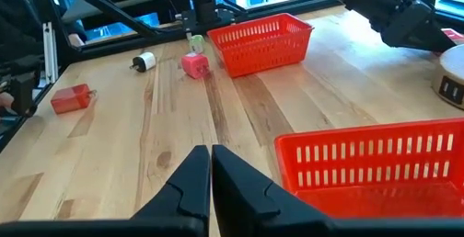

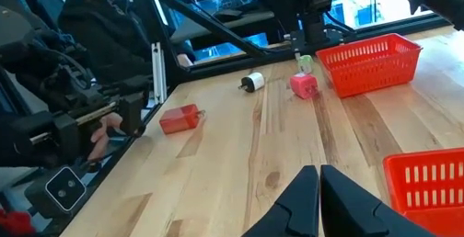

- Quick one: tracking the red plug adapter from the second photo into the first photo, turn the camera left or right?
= left
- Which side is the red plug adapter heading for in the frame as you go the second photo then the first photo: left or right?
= left
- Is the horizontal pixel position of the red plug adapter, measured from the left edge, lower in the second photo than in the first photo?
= no
